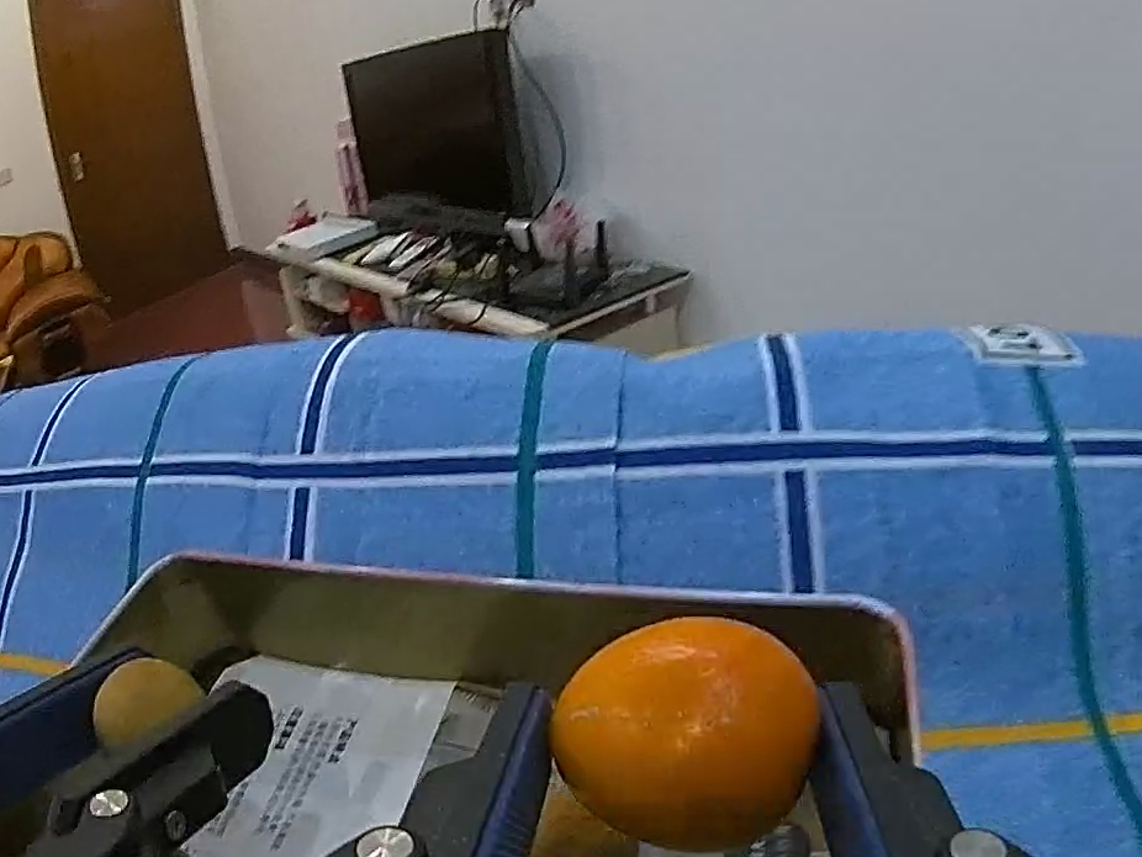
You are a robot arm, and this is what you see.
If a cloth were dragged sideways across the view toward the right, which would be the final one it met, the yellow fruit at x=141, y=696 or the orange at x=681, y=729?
the orange
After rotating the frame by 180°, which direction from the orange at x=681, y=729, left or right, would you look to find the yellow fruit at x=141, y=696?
right
